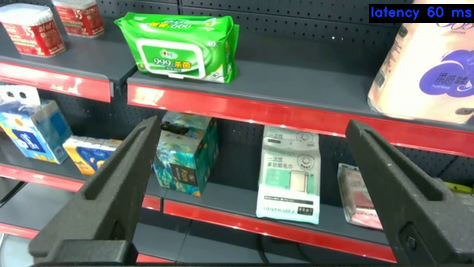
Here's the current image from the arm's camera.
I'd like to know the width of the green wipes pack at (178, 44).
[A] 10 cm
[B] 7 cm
A
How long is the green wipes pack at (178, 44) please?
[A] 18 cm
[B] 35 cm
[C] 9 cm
A
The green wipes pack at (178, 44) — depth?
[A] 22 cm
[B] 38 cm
B
